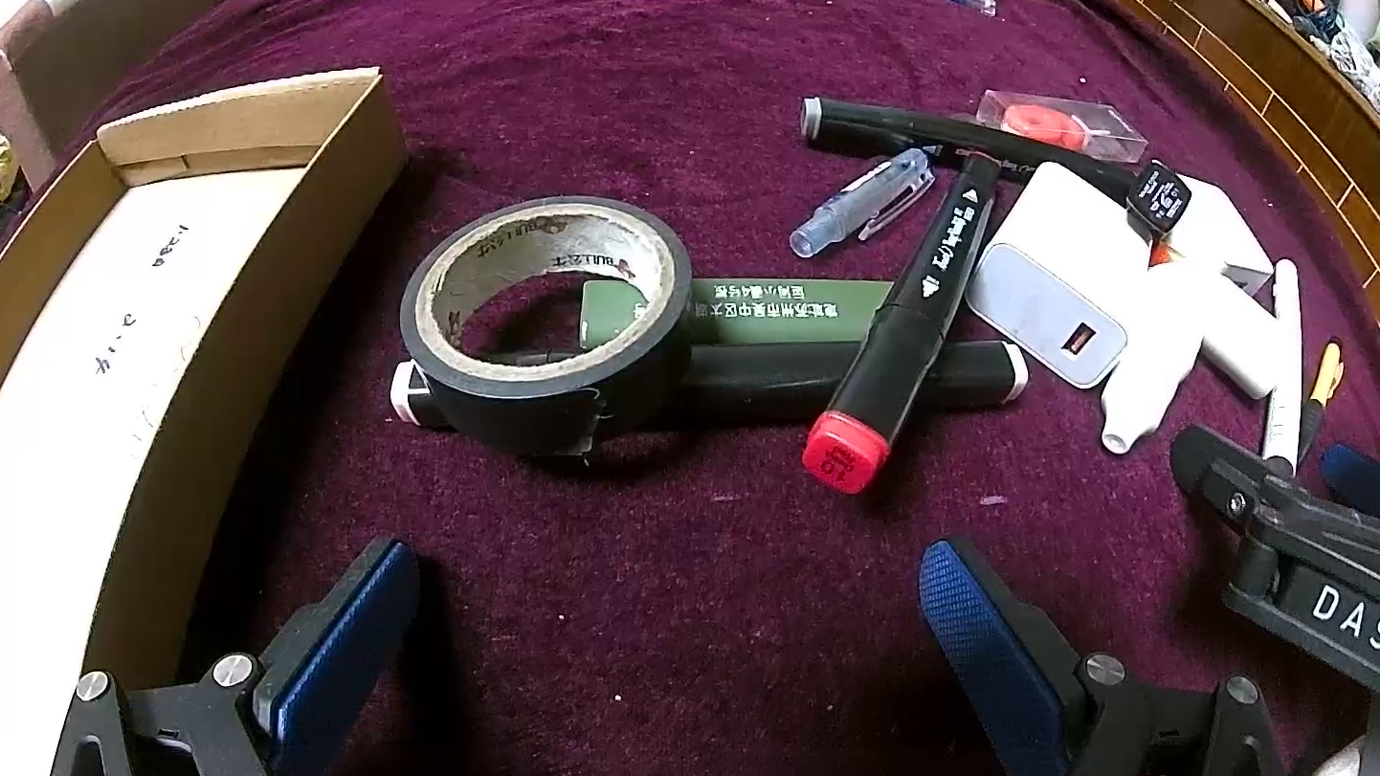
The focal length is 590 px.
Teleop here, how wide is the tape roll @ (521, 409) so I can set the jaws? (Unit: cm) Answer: Something like 5.3 cm.
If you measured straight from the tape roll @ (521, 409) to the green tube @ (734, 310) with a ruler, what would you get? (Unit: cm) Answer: Best guess: 5.5 cm.
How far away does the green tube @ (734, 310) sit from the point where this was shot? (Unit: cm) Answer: About 12.9 cm.
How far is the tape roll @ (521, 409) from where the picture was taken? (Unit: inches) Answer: Roughly 3.7 in.
